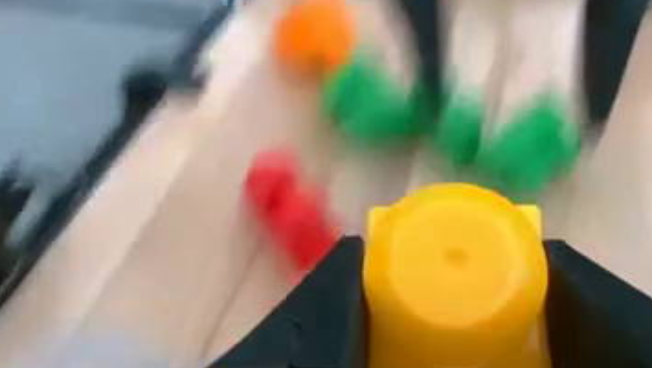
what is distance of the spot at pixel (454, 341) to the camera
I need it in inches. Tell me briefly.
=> The estimated depth of the spot at pixel (454, 341) from the camera is 3.0 inches.
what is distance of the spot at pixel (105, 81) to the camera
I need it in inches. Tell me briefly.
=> The estimated depth of the spot at pixel (105, 81) from the camera is 71.5 inches.
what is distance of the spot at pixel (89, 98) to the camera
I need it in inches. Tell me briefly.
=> The estimated depth of the spot at pixel (89, 98) from the camera is 69.8 inches.
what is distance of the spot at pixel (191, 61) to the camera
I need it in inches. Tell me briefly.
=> The estimated depth of the spot at pixel (191, 61) from the camera is 18.0 inches.
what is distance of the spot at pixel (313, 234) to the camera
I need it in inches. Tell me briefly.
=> The estimated depth of the spot at pixel (313, 234) from the camera is 11.8 inches.
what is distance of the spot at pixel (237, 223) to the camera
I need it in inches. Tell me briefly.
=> The estimated depth of the spot at pixel (237, 223) from the camera is 13.6 inches.
